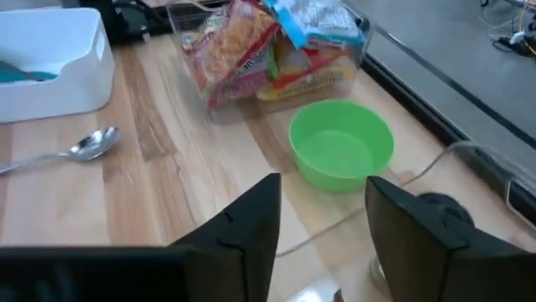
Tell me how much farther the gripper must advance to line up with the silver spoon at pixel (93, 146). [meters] Around 0.220 m to go.
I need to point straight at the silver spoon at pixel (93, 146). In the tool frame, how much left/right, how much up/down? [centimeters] Move 24.4 cm to the left and 7.5 cm down.
